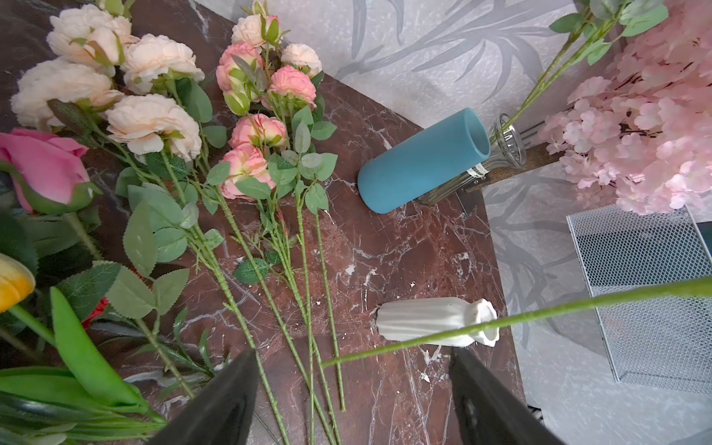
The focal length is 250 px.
**Check whether the blue vase at (451, 145) sits less than 70 centimeters away from the jaw tips.**
Yes.

**Check whether the white ribbed vase at (406, 319) sits less than 56 centimeters away from the jaw tips.**
Yes.

